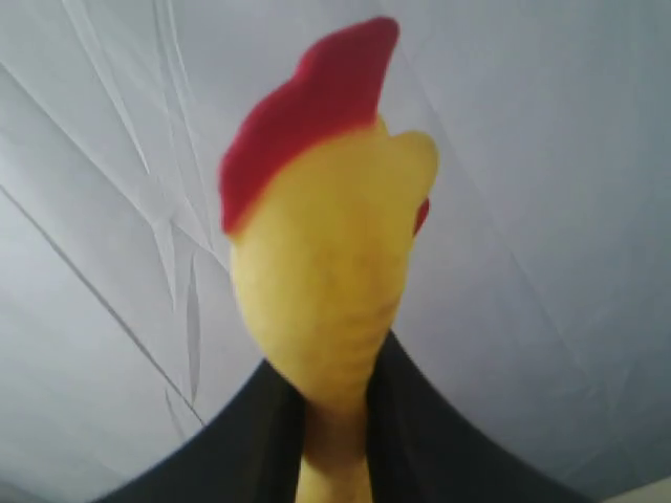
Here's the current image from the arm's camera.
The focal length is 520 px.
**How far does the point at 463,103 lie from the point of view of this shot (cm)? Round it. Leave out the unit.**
43

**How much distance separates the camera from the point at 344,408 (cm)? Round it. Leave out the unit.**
9

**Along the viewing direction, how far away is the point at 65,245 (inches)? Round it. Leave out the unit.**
20

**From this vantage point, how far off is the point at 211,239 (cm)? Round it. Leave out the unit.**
50

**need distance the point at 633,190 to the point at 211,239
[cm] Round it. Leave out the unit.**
39

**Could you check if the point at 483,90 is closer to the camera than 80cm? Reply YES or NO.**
YES

